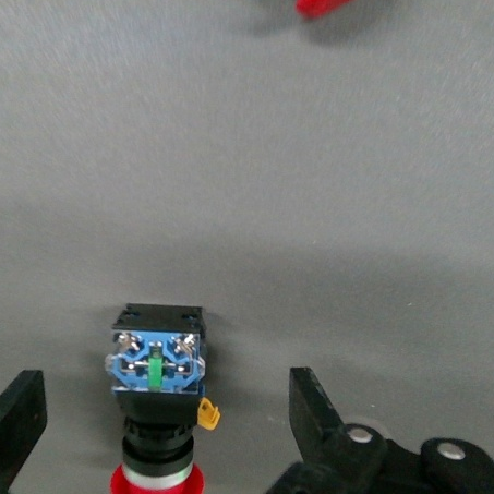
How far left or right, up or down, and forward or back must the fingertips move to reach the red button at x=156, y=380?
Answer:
Left 0.2 inches / up 0.4 inches / back 0.2 inches.
